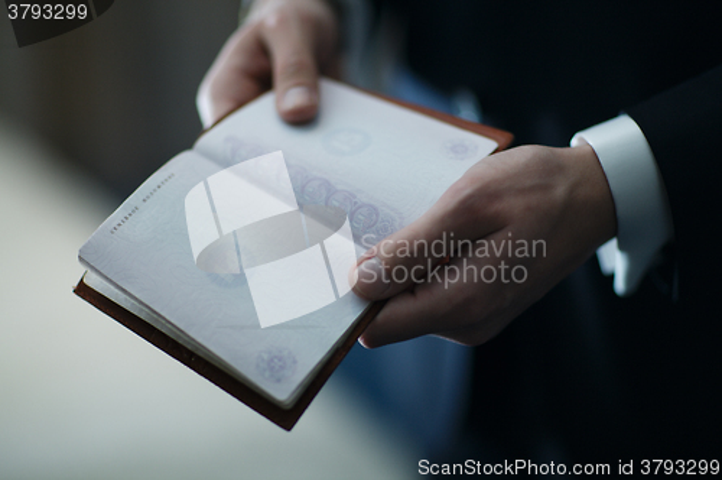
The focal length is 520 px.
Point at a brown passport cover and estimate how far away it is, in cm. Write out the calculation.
Location: (238, 385)
Endpoints: (191, 367), (511, 138)
Apparent span = sqrt((511 - 191)**2 + (367 - 138)**2) = 393 px
Actual span ~ 17.8 cm
Depth = focal length * actual span / apparent span = 520 * 17.8 / 393 = 23.6 cm
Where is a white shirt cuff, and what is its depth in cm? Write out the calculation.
Location: (630, 201)
Endpoints: (620, 116), (633, 292)
Apparent span = sqrt((633 - 620)**2 + (292 - 116)**2) = 176 px
Actual span ~ 9.0 cm
Depth = focal length * actual span / apparent span = 520 * 9.0 / 176 = 26.6 cm
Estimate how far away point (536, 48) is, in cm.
36.6
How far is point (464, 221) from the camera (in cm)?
24.0
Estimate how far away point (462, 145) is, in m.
0.293
